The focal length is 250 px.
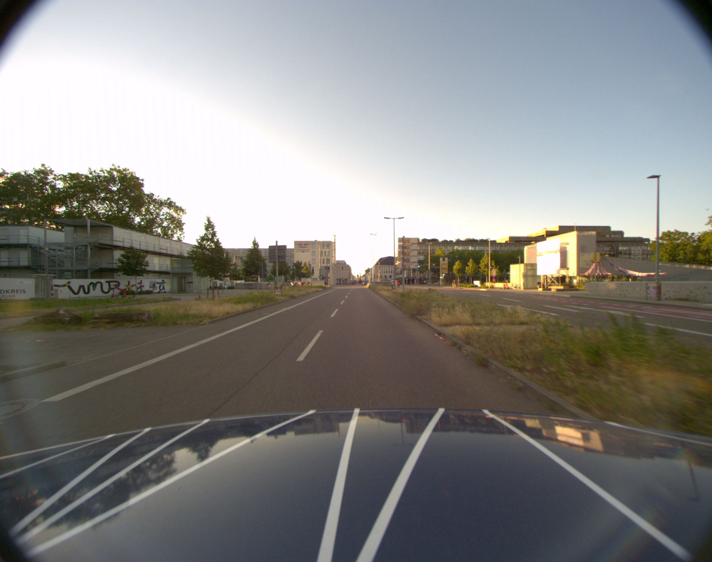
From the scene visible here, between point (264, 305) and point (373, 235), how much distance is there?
55186 millimetres

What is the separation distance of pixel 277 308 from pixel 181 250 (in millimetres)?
38495

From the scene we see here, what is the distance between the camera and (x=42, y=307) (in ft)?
48.2

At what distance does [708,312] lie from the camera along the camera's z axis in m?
12.4

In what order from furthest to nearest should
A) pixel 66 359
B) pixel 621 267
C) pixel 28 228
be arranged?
pixel 621 267, pixel 28 228, pixel 66 359

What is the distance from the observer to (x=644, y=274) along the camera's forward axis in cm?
5185

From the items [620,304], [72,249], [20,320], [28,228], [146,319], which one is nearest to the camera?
[146,319]

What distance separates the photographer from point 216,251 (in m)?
18.1

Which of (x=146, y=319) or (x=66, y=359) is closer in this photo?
(x=66, y=359)

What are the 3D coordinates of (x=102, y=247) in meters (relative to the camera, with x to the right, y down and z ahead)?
(-30.58, -4.40, 29.93)

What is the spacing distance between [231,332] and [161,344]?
6.55 ft

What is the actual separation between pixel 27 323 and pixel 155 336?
6041 millimetres

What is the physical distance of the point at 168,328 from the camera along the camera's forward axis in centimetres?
954

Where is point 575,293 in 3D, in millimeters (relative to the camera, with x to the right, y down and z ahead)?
(24482, 1089, 28095)

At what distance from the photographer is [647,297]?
20799 mm

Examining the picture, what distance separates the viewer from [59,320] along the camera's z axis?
930cm

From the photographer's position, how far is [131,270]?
99.8 ft

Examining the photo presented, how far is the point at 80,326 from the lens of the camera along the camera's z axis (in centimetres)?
944

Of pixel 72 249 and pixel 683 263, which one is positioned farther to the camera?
pixel 683 263

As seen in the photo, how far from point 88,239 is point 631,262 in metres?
102

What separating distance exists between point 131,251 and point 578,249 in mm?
86799

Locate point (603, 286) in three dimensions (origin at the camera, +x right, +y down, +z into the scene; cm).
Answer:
(2412, 26, 2446)

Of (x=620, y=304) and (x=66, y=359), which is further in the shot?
(x=620, y=304)
